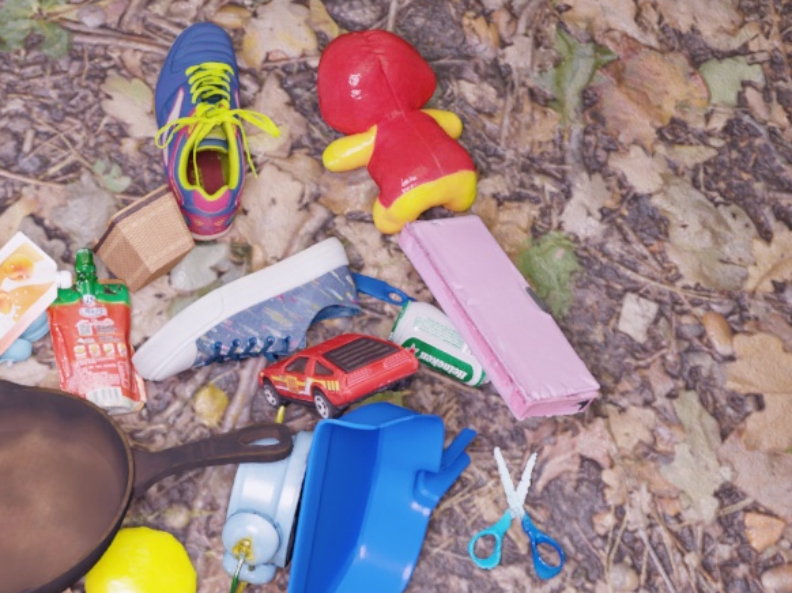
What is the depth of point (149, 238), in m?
1.105
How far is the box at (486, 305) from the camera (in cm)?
115.2
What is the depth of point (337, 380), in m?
1.050
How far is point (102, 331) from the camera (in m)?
1.092
